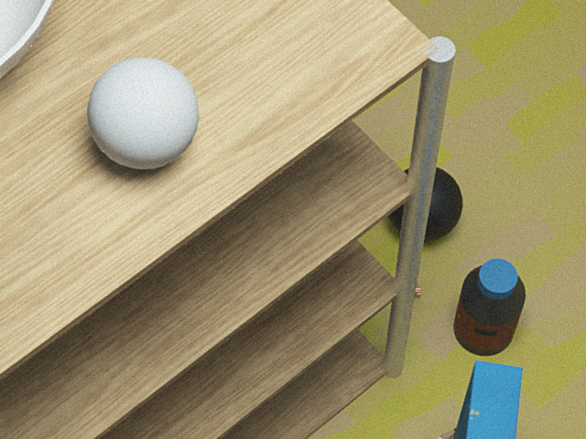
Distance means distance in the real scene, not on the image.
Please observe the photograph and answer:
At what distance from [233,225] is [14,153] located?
19.4 centimetres

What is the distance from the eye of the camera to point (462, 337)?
1.197 meters

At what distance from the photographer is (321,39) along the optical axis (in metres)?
0.783

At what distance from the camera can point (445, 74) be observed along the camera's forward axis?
78.9 centimetres

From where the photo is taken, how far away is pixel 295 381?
119.2cm

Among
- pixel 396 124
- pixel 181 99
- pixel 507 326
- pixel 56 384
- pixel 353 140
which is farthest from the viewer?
pixel 396 124

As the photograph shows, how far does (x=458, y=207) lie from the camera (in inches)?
47.98

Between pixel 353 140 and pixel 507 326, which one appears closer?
pixel 353 140

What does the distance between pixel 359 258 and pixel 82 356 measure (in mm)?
274

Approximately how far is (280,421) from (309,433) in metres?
0.026

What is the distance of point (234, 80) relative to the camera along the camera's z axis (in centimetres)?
77.2

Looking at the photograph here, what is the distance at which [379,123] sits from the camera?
4.310 feet

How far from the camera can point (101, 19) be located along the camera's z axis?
2.594ft

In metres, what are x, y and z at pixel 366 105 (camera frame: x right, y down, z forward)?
(0.039, -0.061, 0.767)

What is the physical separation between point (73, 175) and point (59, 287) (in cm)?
6.4

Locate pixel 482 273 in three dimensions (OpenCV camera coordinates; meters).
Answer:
(0.149, 0.043, 1.126)

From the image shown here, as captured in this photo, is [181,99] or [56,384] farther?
[56,384]
